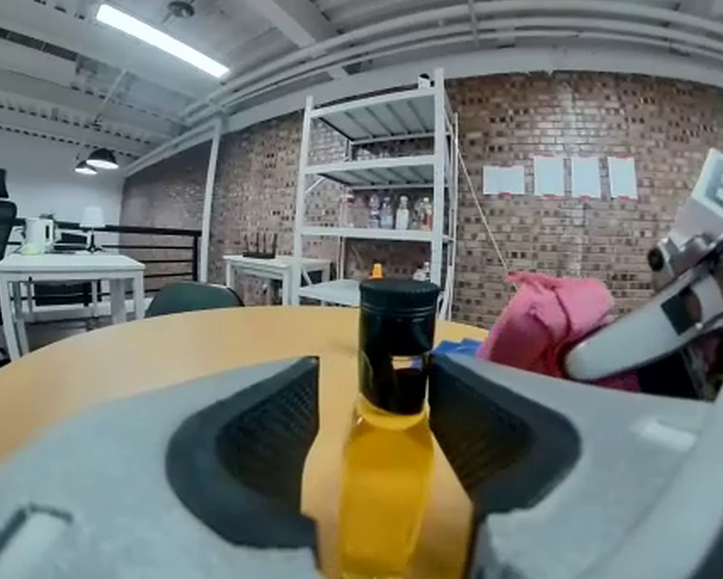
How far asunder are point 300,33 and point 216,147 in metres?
2.009

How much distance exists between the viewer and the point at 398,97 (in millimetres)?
1245

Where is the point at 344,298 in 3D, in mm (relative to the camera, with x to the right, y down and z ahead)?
(-105, 59, 1595)

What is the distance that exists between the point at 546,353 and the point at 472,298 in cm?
183.9

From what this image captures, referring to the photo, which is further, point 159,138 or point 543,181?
point 159,138

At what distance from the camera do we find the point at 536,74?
126.4cm

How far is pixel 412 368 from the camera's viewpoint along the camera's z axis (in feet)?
0.322

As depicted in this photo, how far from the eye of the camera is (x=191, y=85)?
7.110 feet

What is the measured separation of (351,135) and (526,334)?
7.271ft

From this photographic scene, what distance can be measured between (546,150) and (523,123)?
0.275 meters

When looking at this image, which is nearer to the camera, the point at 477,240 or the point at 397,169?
the point at 397,169

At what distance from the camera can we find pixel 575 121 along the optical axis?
1231mm

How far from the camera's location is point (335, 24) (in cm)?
158.8

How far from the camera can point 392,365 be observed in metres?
0.098

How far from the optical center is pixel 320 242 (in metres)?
2.363

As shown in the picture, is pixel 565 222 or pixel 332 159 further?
pixel 332 159

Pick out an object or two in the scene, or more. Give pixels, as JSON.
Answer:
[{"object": "yellow bottle", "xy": [383, 460]}]

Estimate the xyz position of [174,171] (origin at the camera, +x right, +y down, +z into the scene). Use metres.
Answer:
(-3.311, -1.891, 3.632)
